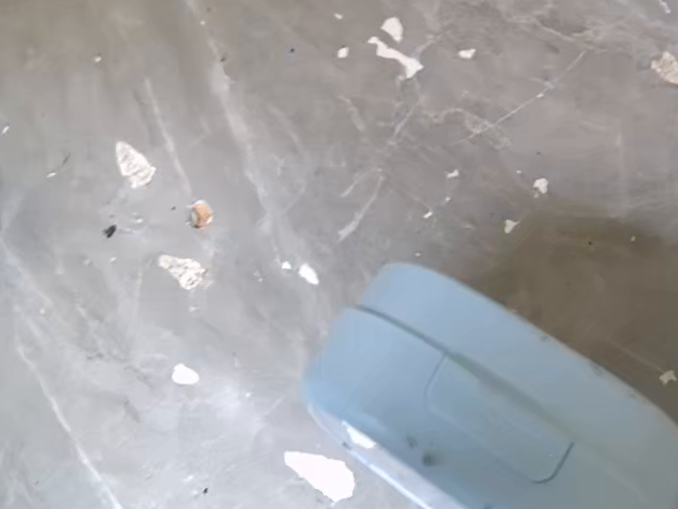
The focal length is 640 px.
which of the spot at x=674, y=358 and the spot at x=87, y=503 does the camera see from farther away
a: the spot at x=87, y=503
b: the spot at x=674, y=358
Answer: a
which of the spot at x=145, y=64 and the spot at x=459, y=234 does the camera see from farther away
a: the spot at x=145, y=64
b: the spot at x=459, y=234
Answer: a
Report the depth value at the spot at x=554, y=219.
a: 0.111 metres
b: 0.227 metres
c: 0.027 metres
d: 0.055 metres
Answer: b
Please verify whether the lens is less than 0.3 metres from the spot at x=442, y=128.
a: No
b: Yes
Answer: b
